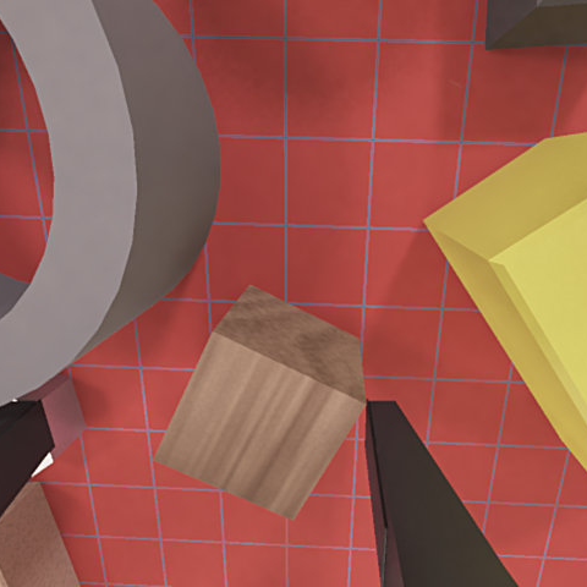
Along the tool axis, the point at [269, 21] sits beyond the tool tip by 0.034 meters.
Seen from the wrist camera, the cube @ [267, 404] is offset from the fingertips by 0.017 meters right.
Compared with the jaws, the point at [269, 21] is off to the right.
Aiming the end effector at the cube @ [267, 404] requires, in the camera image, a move up.
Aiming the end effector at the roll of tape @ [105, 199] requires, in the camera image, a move up.
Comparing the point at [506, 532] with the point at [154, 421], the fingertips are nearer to the point at [154, 421].
